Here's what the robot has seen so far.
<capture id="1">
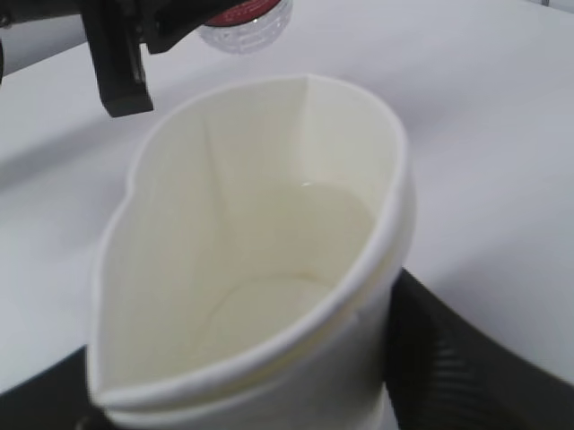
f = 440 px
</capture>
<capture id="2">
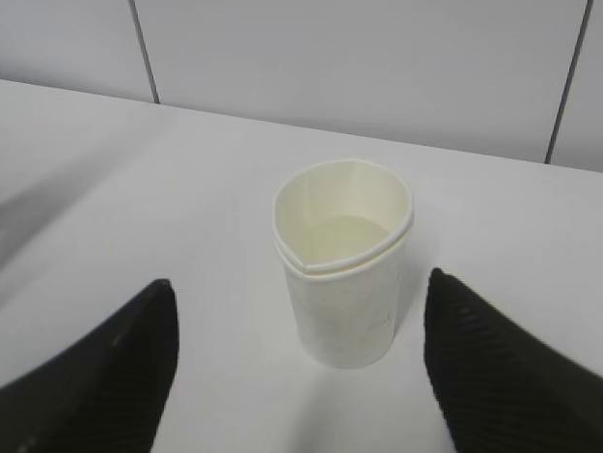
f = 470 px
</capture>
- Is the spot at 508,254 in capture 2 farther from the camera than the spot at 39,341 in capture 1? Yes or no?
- Yes
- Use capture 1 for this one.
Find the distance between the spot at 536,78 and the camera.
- 32.2 centimetres
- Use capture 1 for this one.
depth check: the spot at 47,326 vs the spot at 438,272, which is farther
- The spot at 47,326
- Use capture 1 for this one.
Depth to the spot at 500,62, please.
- 34.8 centimetres
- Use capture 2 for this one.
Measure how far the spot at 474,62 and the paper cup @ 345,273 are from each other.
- 25.8 centimetres
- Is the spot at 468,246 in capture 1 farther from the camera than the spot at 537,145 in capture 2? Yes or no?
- No
